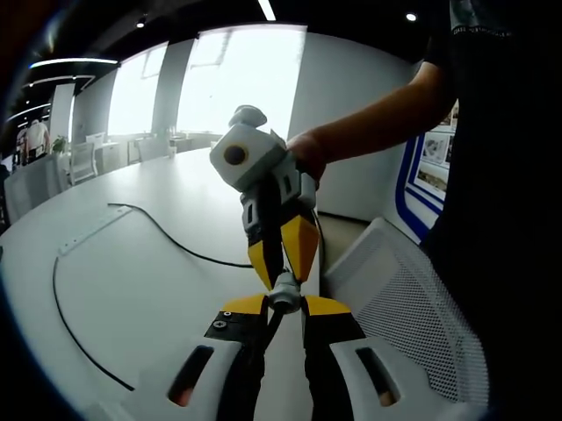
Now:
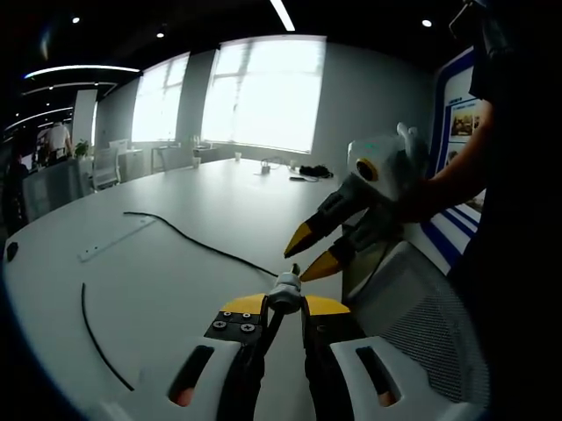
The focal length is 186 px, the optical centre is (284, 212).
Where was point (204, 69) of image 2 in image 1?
[181, 59]
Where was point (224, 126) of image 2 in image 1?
[200, 116]
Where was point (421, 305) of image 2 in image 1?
[399, 281]
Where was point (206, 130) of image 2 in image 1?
[181, 120]
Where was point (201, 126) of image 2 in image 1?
[177, 117]
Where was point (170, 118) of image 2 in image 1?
[147, 110]
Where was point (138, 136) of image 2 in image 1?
[114, 129]
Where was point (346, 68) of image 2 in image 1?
[325, 57]
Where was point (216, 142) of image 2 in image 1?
[192, 132]
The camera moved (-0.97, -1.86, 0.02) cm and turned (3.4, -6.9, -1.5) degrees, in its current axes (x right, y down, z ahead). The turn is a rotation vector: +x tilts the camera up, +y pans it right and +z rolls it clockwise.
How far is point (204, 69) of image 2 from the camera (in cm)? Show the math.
Match in image 1: (181, 59)
Lens distortion: too large to triangulate
Depth ≈ 242.0 cm
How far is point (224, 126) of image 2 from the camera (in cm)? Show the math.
Match in image 1: (200, 116)
Lens distortion: too large to triangulate
Depth ≈ 272.1 cm
